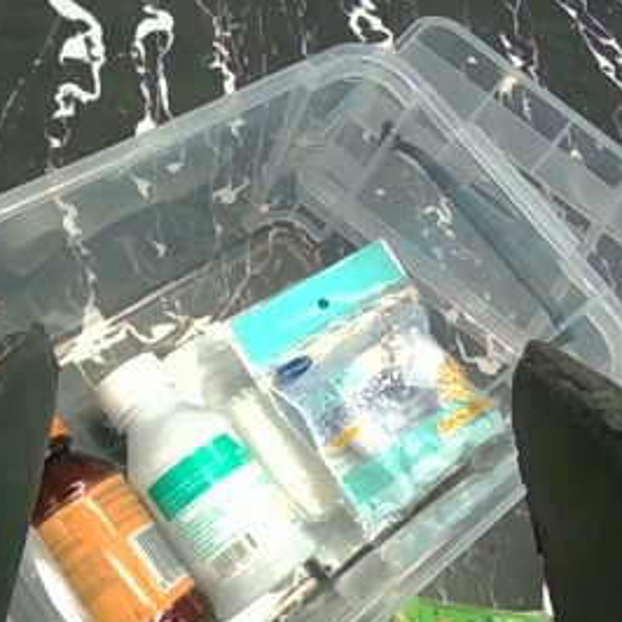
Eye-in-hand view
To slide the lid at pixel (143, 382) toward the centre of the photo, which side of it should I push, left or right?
Left
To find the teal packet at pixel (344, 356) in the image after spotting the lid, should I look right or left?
Right
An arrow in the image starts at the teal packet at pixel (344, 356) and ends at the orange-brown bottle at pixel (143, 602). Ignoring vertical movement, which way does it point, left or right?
Left
